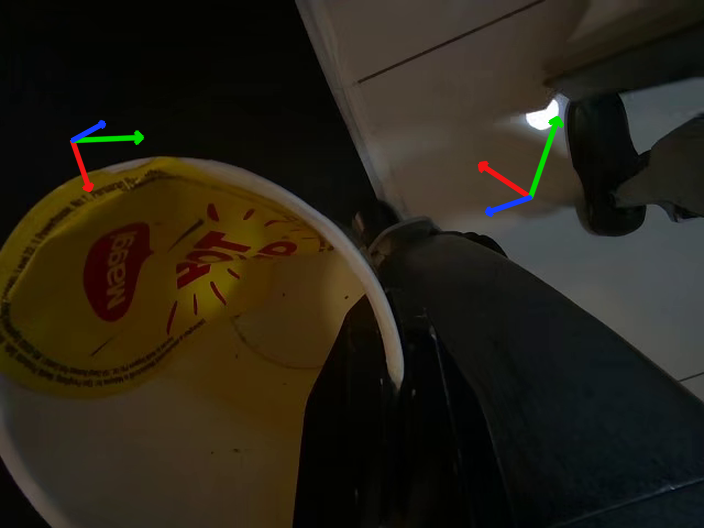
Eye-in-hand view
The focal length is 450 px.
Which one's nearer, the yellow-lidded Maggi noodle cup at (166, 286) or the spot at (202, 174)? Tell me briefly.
The spot at (202, 174).
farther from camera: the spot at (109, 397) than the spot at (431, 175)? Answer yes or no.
no
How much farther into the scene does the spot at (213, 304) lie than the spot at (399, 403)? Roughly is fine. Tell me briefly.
About 0.06 metres.
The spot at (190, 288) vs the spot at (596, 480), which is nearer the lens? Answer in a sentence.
The closer one is the spot at (596, 480).
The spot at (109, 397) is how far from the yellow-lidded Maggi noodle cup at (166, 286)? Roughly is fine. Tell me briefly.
Just about 0.03 metres.
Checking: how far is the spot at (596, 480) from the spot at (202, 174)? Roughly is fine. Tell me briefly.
0.10 metres or so.
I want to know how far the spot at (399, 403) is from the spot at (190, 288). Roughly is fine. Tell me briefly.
0.07 metres
